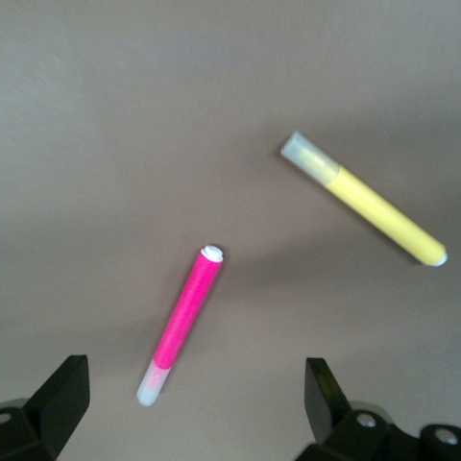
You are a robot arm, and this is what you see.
1. Give the two-axis move, ignoring depth, that centers the gripper on the magenta pen at pixel (x=208, y=261). Measure in cm.
right by 0.1 cm; up by 3.0 cm
2. Give the two-axis move, ignoring depth, that centers the gripper on the yellow pen at pixel (x=298, y=151). Measure in cm.
right by 5.6 cm; up by 10.1 cm
3. What's the approach distance from the fingertips to the yellow pen at pixel (x=298, y=151), in cm?
7.5 cm
4. Along the line the hand is pointing, how far ahead of the fingertips does the magenta pen at pixel (x=208, y=261) lie, in cm?
8.7 cm
